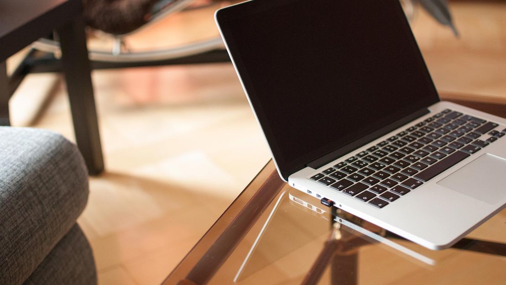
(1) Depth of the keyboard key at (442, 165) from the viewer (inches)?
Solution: Around 39.2 in.
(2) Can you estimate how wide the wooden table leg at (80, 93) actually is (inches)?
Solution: Best guess: 2.1 in.
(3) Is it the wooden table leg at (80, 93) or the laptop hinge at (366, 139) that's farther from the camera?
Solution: The wooden table leg.
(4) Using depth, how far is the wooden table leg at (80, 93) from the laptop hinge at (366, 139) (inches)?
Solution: approx 38.0 in
